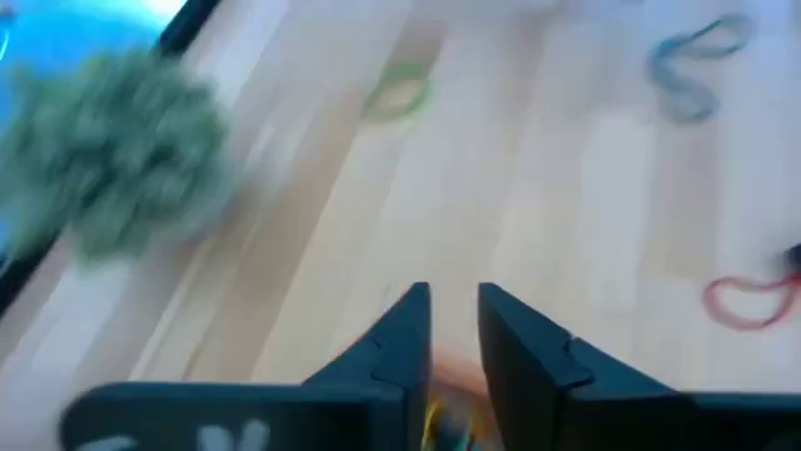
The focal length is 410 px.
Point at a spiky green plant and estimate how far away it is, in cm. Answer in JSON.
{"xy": [118, 177], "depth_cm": 24.2}
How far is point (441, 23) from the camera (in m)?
0.400
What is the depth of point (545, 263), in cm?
28.0
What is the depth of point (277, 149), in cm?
36.5
